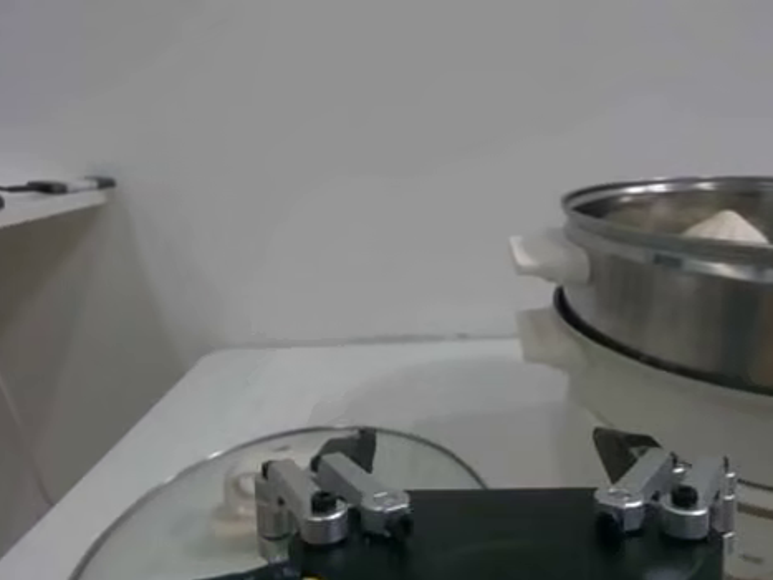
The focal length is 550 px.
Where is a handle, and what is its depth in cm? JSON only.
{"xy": [550, 259], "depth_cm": 33.6}
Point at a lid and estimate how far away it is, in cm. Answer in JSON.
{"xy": [179, 539], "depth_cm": 38.4}
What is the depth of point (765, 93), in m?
0.61
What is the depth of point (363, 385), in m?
0.60
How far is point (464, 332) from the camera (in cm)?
71.4
